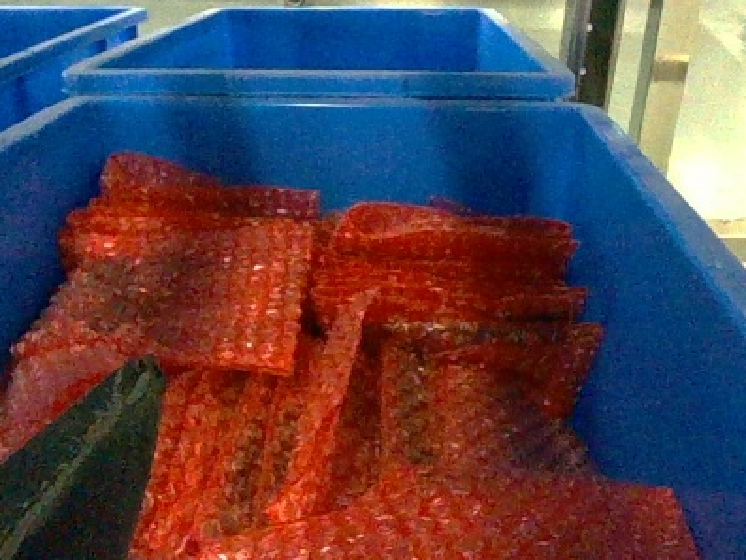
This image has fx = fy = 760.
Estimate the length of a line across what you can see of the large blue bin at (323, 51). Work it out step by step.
Real size ≈ 34.9 cm
Edge pixels: (114, 49), (549, 54)
Apparent size = sqrt((549 - 114)^2 + (54 - 49)^2) = 435 px
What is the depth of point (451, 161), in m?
0.506
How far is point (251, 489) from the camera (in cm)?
28.6
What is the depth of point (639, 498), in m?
0.263
